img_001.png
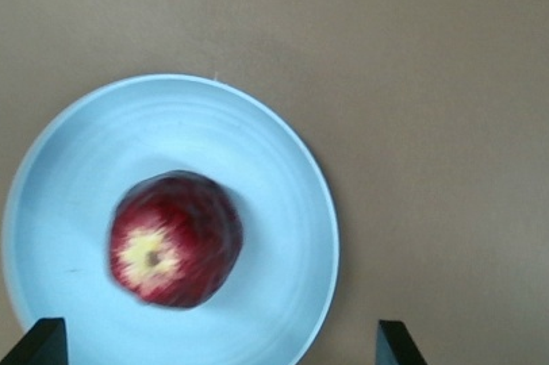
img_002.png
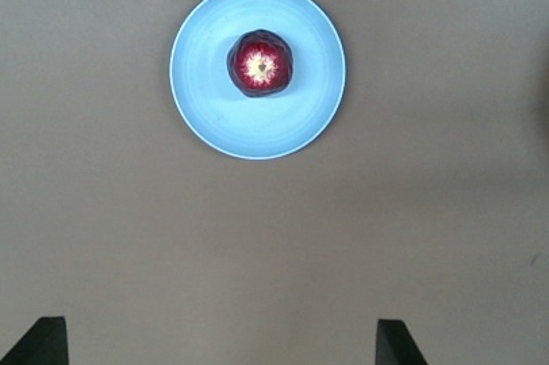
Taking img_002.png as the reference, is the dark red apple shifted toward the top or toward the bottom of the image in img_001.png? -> Toward the bottom.
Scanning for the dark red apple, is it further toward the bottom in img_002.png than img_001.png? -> No.
